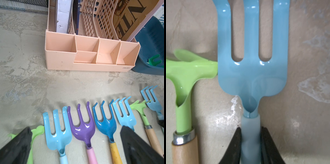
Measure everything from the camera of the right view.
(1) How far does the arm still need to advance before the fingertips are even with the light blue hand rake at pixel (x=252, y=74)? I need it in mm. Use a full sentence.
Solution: Measured along the approach axis, the fingertips are short of the light blue hand rake at pixel (x=252, y=74) by 19 millimeters.
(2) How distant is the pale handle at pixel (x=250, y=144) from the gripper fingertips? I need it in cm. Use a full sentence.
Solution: Measured at the fingertips, my distance to the pale handle at pixel (x=250, y=144) is 1.5 centimeters.
